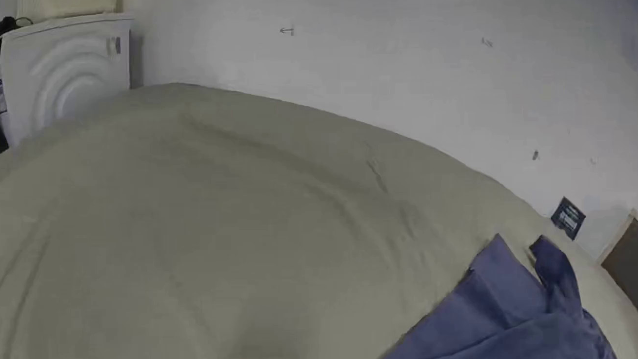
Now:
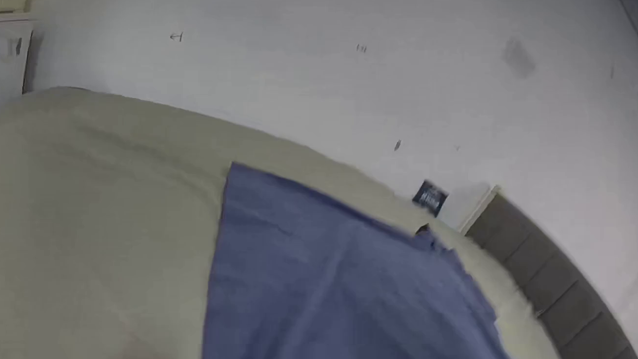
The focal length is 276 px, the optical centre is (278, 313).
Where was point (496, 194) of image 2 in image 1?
[633, 220]
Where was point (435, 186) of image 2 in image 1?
[573, 205]
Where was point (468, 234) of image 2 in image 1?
[605, 264]
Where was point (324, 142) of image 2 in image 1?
[460, 148]
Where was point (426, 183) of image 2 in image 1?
[564, 201]
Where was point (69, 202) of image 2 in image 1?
[175, 213]
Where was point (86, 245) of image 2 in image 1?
[193, 275]
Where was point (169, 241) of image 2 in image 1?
[303, 276]
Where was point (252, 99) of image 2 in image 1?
[380, 98]
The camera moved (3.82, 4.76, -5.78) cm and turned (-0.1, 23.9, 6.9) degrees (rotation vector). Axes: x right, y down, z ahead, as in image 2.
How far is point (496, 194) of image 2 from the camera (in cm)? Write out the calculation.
Match in image 1: (633, 220)
Lens distortion: too large to triangulate
Estimated depth ≈ 103.0 cm
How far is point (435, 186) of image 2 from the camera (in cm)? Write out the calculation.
Match in image 1: (573, 205)
Lens distortion: too large to triangulate
Estimated depth ≈ 111.2 cm
